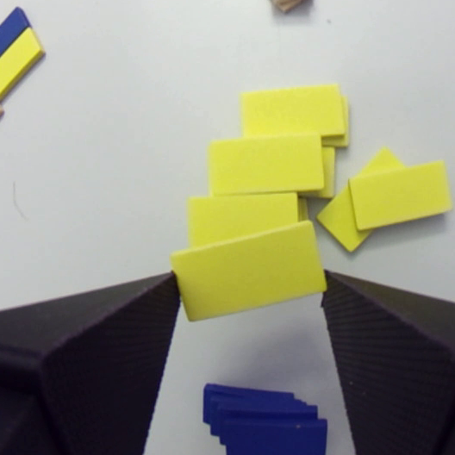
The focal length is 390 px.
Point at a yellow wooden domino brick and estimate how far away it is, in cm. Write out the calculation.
Pixel: (228, 217)
Edge pixels: (188, 222), (297, 217)
Apparent size = √((297 − 188)² + (222 − 217)²) = 109 px
Actual size ≈ 4.1 cm
Distance from the camera = focal length × actual size ÷ apparent size = 390 × 4.1 ÷ 109 = 14.7 cm
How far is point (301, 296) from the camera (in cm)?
13.5
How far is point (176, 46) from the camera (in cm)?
17.7
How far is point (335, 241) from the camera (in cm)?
16.2
